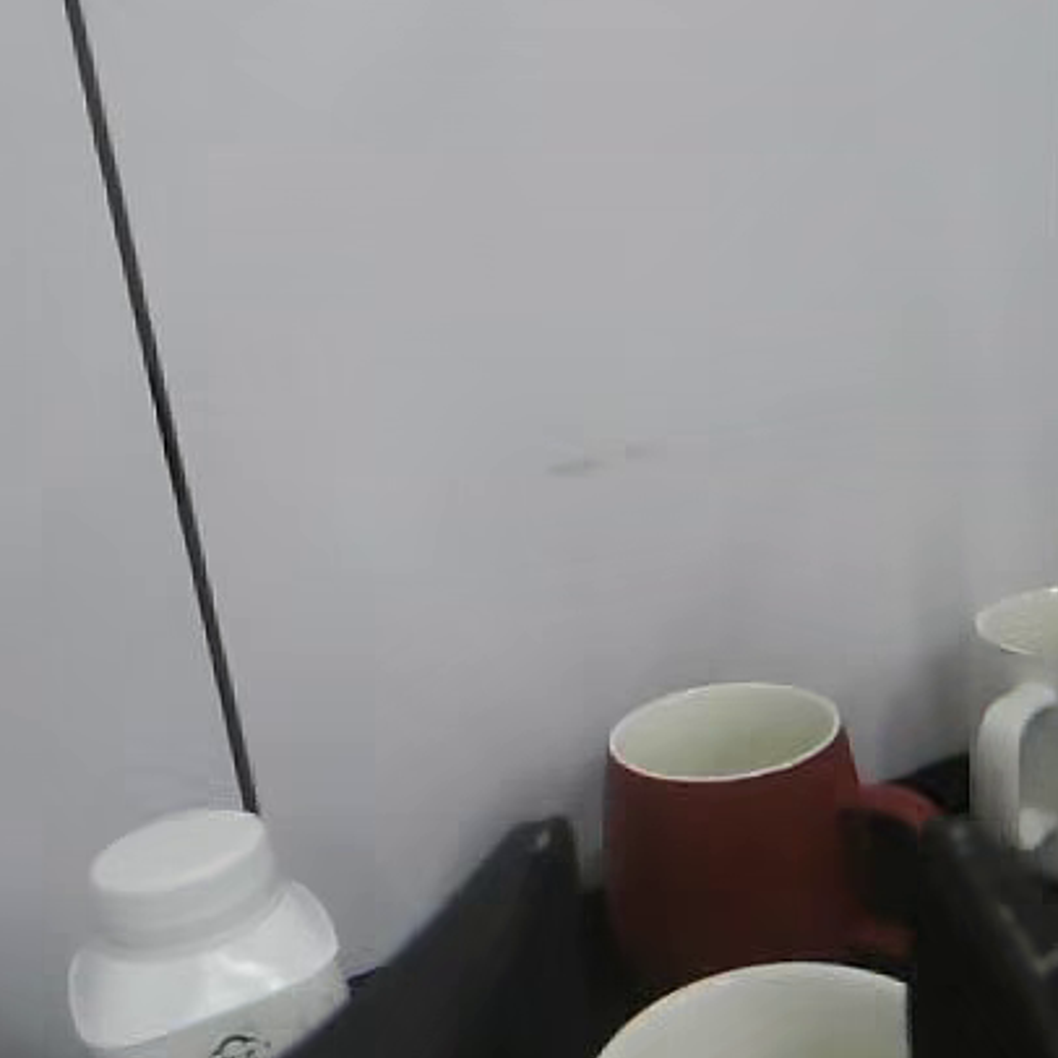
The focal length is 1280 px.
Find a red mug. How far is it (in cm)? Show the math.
Location: (736, 796)
Endpoints: (606, 846), (932, 805)
Span in the image = sqrt((932 - 606)^2 + (846 - 805)^2) = 329 px
True span: about 10.6 cm
Distance from the camera = focal length * true span / span in the image = 1280 * 10.6 / 329 = 41.2 cm
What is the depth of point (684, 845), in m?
0.39
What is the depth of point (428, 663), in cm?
44.5
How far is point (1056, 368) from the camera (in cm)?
56.3
